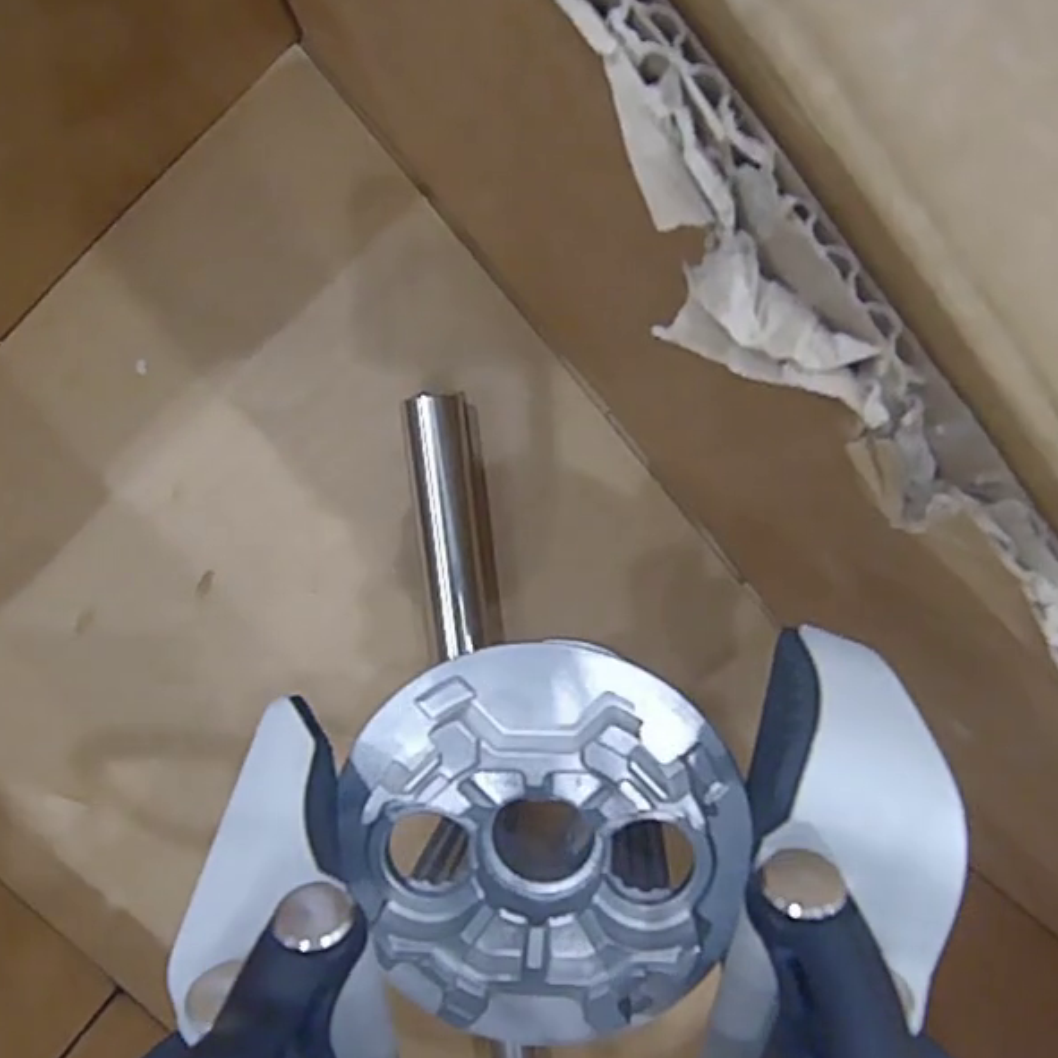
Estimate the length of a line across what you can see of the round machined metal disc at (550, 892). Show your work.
True size ≈ 5.2 cm
Endpoints: (530, 642), (562, 1042)
Size in the image = √((562 - 530)² + (1042 - 642)²) = 401 px
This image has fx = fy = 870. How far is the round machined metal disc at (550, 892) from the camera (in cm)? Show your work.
Depth = focal length · true size / size in the image = 870 · 5.2 / 401 = 11.3 cm
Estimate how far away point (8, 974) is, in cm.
22.9
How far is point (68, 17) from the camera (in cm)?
14.3
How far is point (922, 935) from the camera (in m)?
0.087
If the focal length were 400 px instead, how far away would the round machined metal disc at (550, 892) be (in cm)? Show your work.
Depth = focal length · true size / size in the image = 400 · 5.2 / 401 = 5.2 cm
